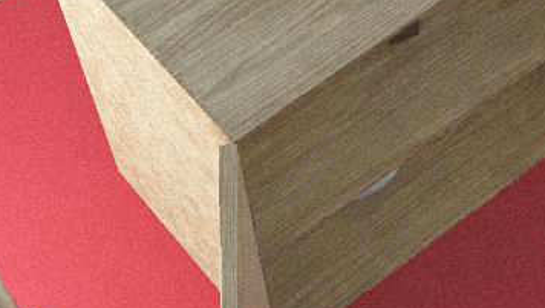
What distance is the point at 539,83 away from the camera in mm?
1571

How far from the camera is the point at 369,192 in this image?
149.4cm

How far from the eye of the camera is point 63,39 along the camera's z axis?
1.676 metres

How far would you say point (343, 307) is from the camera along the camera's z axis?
144.0 centimetres

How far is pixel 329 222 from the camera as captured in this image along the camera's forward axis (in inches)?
58.91

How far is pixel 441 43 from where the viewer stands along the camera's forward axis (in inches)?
53.31

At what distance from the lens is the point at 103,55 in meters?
1.272
